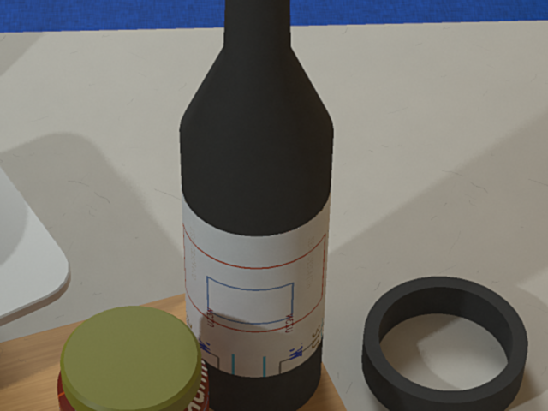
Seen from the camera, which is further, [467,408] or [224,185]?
[467,408]

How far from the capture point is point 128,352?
786mm

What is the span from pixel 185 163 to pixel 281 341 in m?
0.122

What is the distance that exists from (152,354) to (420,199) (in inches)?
11.84

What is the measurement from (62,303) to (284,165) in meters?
0.246

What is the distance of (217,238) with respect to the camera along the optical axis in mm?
810

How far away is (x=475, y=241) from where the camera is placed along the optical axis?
101.0 centimetres

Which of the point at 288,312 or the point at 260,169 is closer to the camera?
the point at 260,169

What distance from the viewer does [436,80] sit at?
43.84 inches

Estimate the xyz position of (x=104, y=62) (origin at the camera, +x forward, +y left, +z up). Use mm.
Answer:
(1123, 116, 98)

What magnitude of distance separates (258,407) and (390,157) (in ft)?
0.756

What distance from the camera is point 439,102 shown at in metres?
1.098

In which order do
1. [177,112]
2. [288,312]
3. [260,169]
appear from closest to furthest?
[260,169]
[288,312]
[177,112]

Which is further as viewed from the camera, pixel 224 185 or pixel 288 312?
pixel 288 312

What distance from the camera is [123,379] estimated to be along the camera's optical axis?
0.775m

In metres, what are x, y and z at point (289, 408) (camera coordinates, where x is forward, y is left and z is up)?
(0.909, -0.009, -0.112)

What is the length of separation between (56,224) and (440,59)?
0.973 ft

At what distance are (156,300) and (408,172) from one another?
7.56 inches

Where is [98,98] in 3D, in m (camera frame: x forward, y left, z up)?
(1.097, 0.117, 0.072)

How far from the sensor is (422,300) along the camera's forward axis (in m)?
0.957

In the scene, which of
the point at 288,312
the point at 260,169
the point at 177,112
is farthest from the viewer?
the point at 177,112

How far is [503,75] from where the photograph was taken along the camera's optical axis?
44.02 inches

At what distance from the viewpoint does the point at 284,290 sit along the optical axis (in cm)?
83.5
